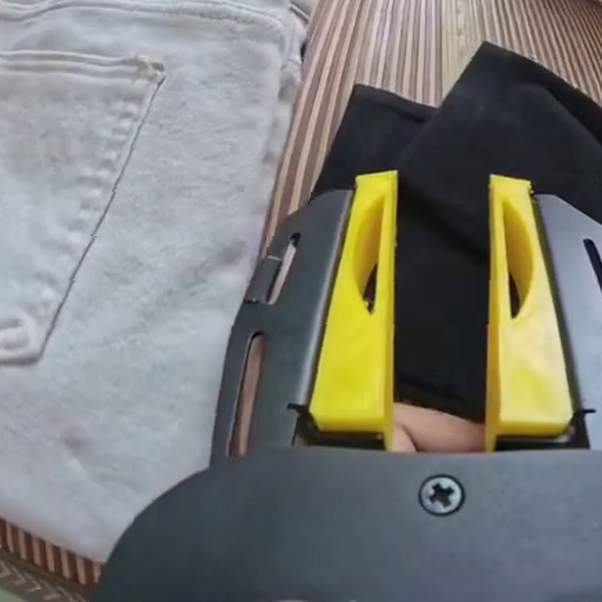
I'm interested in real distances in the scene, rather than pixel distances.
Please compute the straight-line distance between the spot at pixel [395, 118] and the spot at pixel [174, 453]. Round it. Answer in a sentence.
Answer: Measured in 3D, the distance from the spot at pixel [395, 118] to the spot at pixel [174, 453] is 0.26 meters.
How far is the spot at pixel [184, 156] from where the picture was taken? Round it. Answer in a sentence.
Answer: In this image, the depth of the spot at pixel [184, 156] is roughly 0.16 meters.
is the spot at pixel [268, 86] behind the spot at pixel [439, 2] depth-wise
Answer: No.
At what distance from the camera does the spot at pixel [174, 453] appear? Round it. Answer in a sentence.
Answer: The estimated depth of the spot at pixel [174, 453] from the camera is 0.14 meters.
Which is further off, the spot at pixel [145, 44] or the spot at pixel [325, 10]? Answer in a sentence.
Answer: Checking the spot at pixel [145, 44] against the spot at pixel [325, 10], the farther from the camera turns out to be the spot at pixel [325, 10].
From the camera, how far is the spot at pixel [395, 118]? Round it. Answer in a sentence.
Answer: The z-distance from the camera to the spot at pixel [395, 118] is 0.27 meters.
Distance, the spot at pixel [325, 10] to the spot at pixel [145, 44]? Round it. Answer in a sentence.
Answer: The direct distance between the spot at pixel [325, 10] and the spot at pixel [145, 44] works out to 0.24 meters.
